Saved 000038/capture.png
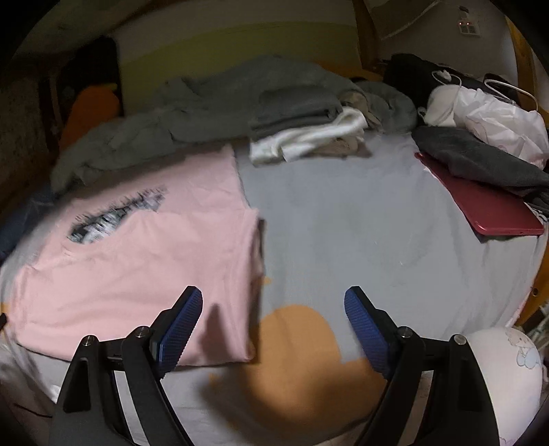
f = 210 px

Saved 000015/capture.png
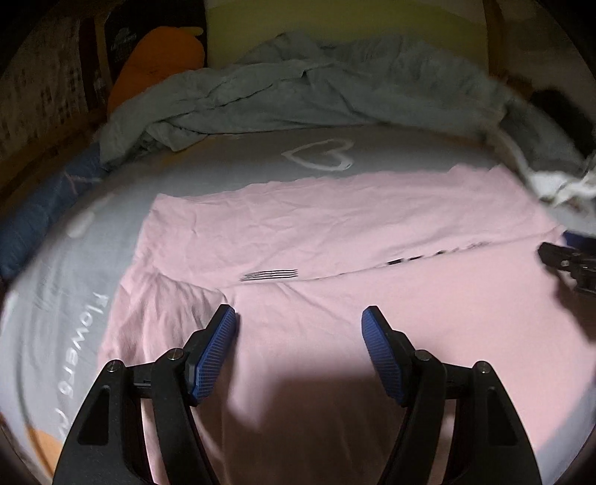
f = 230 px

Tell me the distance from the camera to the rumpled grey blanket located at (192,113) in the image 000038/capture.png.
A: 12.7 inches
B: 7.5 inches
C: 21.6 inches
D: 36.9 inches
C
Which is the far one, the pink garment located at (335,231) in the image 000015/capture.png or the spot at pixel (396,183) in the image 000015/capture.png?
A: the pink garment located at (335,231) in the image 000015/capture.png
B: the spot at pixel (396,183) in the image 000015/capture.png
B
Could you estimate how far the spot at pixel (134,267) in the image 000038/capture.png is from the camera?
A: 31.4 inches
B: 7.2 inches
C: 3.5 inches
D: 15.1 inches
B
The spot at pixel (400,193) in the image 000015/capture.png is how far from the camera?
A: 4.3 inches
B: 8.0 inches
B
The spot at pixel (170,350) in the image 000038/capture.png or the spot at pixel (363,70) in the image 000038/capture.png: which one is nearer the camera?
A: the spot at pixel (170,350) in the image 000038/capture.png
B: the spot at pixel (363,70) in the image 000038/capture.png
A
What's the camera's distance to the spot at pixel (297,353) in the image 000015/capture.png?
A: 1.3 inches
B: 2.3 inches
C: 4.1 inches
C
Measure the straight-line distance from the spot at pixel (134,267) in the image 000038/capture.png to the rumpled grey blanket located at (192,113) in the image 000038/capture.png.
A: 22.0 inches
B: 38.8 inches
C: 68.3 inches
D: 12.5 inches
A
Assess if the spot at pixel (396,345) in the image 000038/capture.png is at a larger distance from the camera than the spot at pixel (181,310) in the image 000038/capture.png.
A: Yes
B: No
B
